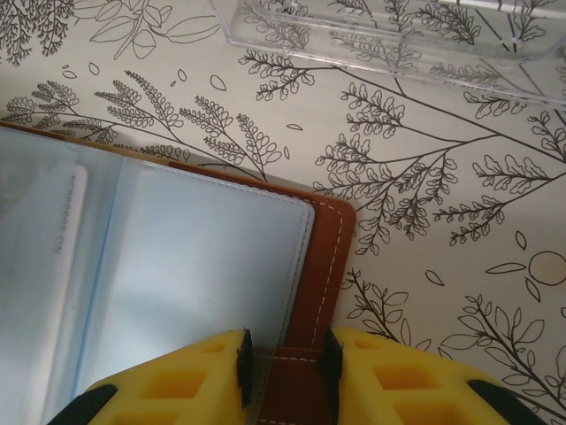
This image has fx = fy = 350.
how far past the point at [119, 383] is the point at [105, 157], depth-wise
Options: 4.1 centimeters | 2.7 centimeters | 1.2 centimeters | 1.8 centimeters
4.1 centimeters
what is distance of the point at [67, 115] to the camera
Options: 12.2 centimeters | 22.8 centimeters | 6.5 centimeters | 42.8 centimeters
12.2 centimeters
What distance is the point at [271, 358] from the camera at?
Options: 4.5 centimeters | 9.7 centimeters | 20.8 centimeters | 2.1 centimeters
9.7 centimeters
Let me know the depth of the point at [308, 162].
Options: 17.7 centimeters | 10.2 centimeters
10.2 centimeters
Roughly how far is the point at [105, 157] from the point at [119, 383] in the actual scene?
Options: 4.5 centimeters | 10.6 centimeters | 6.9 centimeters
6.9 centimeters
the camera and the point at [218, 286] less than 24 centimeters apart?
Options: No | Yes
Yes
